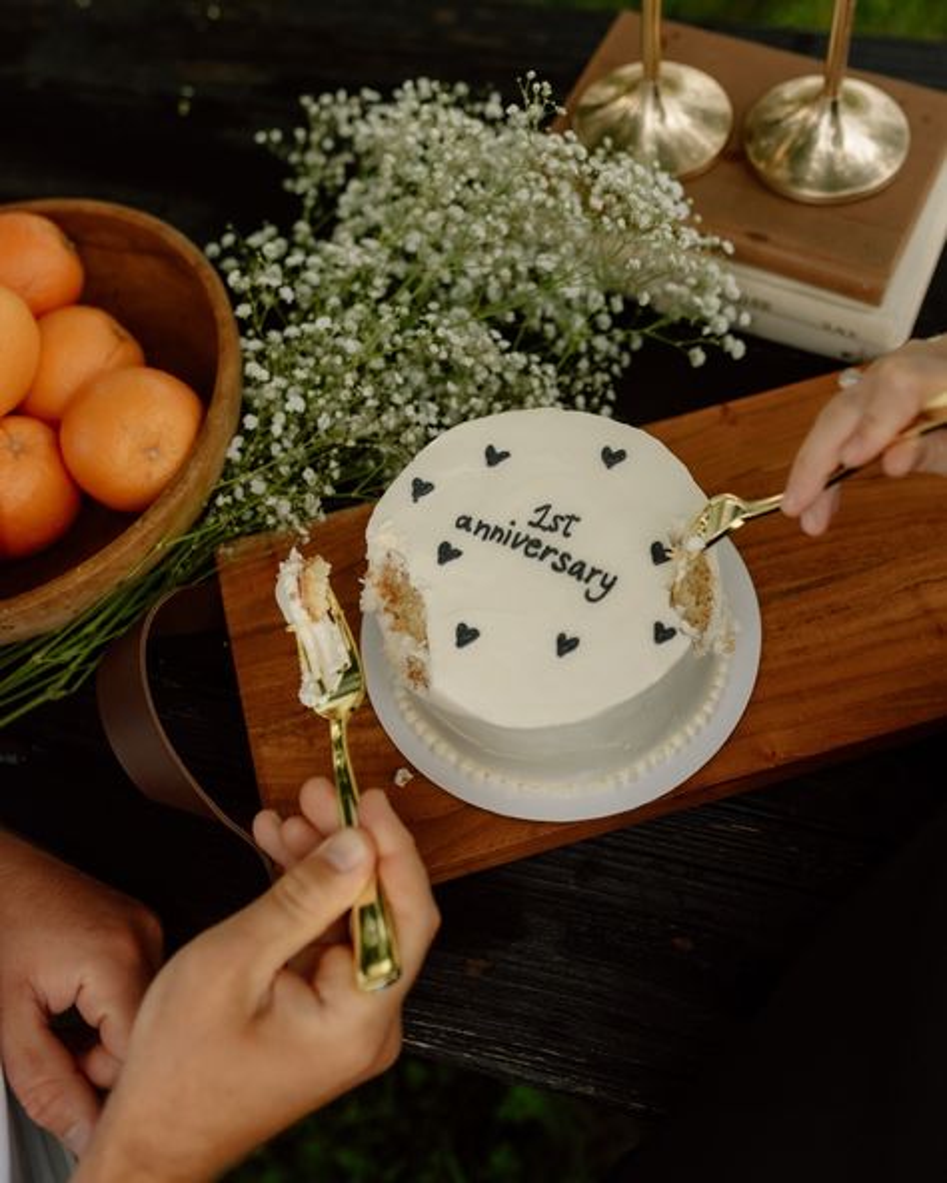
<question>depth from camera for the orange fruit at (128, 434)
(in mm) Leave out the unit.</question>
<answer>967</answer>
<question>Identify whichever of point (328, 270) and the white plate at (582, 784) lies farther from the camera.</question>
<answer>point (328, 270)</answer>
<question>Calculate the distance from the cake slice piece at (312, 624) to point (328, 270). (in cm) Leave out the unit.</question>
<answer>25.6</answer>
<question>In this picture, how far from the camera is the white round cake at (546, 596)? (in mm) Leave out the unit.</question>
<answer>903</answer>
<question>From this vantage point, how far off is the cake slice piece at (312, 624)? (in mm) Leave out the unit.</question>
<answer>921</answer>
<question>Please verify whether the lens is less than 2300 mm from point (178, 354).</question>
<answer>yes</answer>
